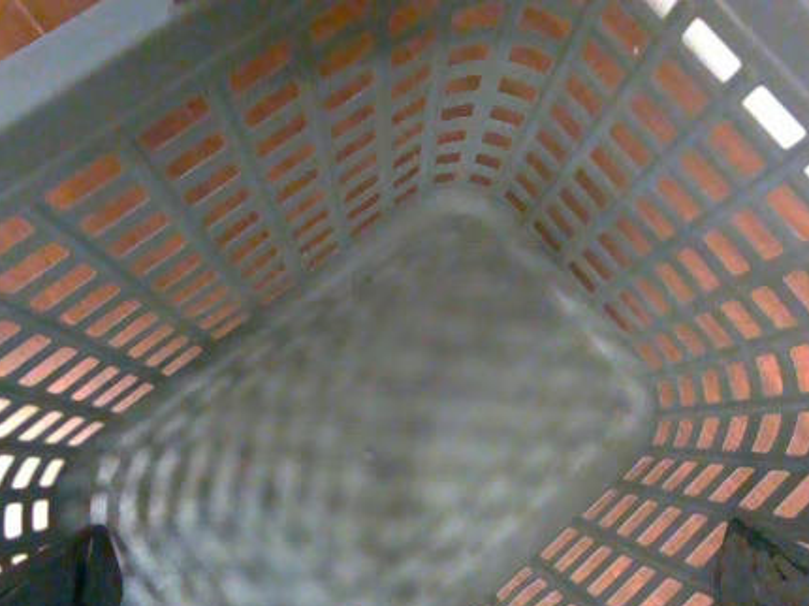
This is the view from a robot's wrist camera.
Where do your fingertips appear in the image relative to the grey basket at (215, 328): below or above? below
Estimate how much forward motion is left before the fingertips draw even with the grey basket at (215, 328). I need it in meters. 0.269 m
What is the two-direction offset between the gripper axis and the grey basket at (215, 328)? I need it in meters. 0.128 m to the left, then 0.086 m down
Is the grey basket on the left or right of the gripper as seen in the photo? left
